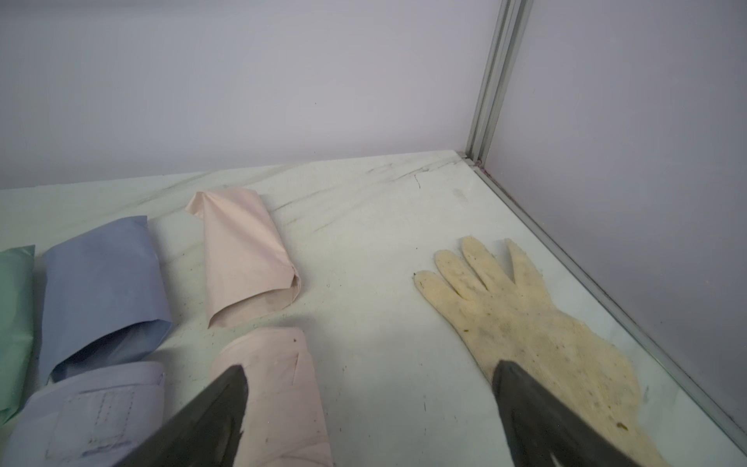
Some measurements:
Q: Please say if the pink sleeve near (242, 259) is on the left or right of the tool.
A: Left, no doubt.
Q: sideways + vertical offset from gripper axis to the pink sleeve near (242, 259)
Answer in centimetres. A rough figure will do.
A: Move 12 centimetres to the left and 5 centimetres down.
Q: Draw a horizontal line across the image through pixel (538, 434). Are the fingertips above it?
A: Yes.
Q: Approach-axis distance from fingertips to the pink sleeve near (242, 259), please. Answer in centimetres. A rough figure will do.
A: About 15 centimetres.
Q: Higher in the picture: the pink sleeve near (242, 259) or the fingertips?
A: In the picture, the pink sleeve near (242, 259) appears higher than the fingertips.
